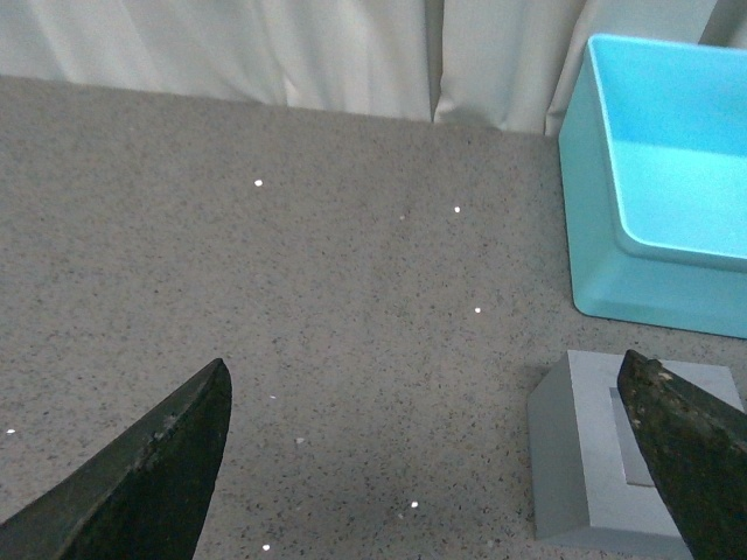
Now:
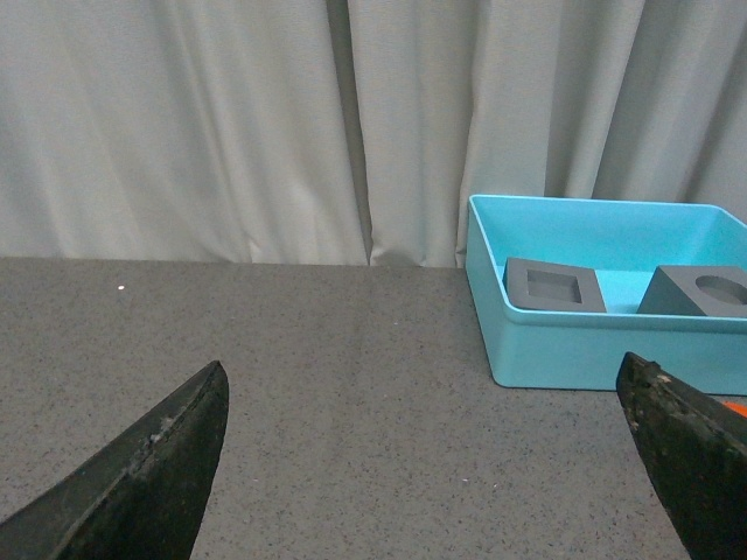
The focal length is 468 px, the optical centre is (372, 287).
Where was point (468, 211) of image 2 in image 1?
[581, 60]
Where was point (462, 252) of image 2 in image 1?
[558, 115]
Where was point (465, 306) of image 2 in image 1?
[547, 193]
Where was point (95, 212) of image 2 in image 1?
[91, 24]
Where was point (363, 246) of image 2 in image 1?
[427, 95]
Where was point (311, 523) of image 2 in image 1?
[330, 458]
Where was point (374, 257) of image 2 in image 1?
[439, 111]
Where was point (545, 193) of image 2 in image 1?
[704, 34]
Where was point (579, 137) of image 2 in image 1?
out of view
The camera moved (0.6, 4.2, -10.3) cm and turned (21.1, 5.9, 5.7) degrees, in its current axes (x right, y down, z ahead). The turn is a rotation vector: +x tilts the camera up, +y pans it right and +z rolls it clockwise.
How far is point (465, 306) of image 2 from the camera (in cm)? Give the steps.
Same point in image 1: (547, 193)
Lens distortion: small
Corrected for the turn = (547, 193) rotated by (-21.1, -5.9, -5.7) degrees = (491, 353)
Shift in y = 353 - 306 = 47 px
Pixels from centre = 353 - 287 = 66 px
Depth = (focal length * move down - pixels from centre * move ahead) / shift = (468 * 4.2 - 66 * (-10.3)) / 47 = (1965.6 - (-679.8)) / 47 = 2645.4 / 47 = 56.3 cm
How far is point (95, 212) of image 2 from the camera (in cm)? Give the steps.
Same point in image 1: (91, 24)
Lens distortion: small
Corrected for the turn = (91, 24) rotated by (-21.1, -5.9, -5.7) degrees = (43, 238)
Shift in x = 43 - 95 = -52 px
Pixels from centre = 43 - 372 = -329 px
Depth = (focal length * move right - pixels from centre * move ahead) / shift = (468 * 0.6 - (-329) * (-10.3)) / (-52) = (280.8 - 3388.7) / (-52) = -3107.9 / (-52) = 59.8 cm
